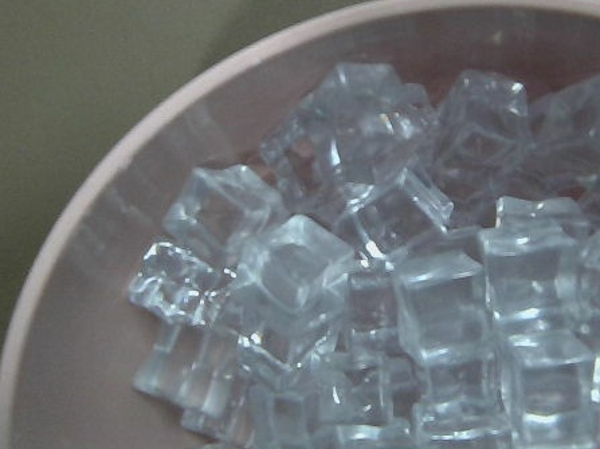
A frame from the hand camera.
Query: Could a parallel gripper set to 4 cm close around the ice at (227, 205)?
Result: yes
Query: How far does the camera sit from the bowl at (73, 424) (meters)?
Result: approximately 0.149 m
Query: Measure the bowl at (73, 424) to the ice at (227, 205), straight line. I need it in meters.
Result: approximately 0.064 m
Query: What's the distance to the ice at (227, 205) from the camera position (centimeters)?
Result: approximately 16.3 cm
